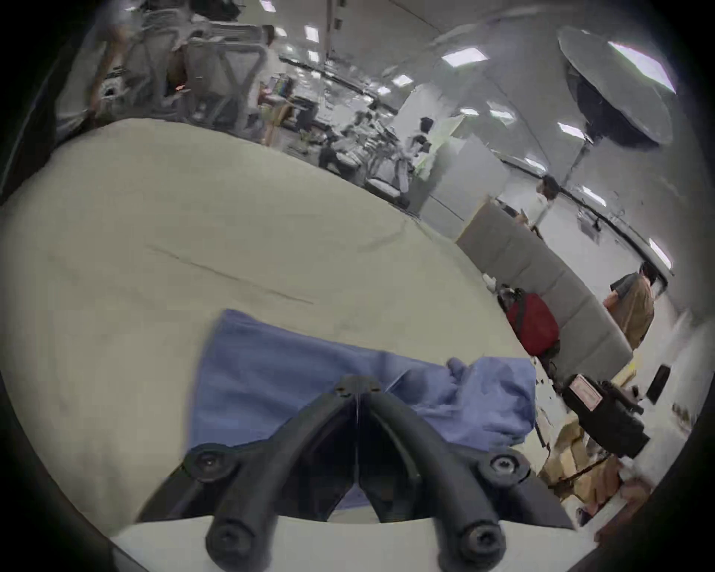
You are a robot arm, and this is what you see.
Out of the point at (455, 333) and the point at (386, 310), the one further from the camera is the point at (455, 333).
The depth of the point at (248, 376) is 14 centimeters.
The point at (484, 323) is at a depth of 51 centimeters.
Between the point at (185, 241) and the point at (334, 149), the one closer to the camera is the point at (185, 241).
